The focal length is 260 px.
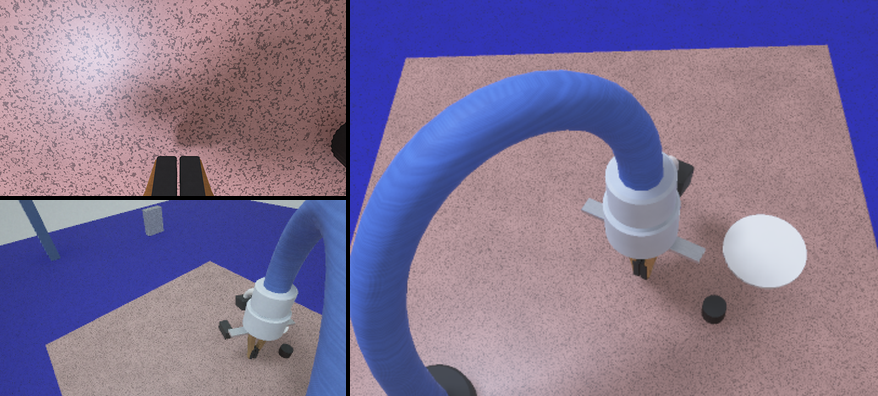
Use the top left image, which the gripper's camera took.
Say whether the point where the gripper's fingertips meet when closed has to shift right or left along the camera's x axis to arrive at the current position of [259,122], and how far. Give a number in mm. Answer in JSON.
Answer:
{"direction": "right", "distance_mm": 40}

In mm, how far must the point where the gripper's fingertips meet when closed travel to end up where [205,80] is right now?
42

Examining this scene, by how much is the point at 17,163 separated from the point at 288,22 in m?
0.152

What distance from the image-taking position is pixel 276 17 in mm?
110

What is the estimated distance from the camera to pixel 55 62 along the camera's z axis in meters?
0.119

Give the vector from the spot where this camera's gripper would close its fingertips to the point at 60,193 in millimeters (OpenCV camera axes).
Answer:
(-65, 23, 33)

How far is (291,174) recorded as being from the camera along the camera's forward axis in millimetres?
136

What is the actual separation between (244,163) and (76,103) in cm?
9.0

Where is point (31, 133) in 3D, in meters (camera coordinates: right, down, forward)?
(-0.073, 0.018, 0.131)

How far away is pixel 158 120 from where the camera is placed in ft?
0.417

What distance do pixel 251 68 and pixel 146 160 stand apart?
0.070m

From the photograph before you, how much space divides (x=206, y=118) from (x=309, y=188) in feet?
0.229

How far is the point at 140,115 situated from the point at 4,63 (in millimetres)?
68

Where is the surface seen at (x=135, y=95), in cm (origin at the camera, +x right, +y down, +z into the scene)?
(-1.8, -0.1, 12.3)

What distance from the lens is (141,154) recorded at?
13.4 centimetres

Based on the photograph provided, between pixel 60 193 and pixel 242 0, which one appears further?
pixel 60 193

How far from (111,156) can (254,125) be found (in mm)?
75

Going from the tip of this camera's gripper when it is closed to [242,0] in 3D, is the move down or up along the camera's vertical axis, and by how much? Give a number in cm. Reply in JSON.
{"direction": "up", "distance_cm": 7.1}

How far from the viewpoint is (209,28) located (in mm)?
112

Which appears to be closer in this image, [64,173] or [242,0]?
[242,0]

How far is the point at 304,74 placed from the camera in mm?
118

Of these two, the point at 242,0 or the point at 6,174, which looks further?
the point at 6,174

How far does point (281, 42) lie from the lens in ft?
0.371

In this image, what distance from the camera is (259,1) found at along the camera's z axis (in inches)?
4.25

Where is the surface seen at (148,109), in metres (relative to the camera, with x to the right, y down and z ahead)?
(-0.012, 0.006, 0.125)
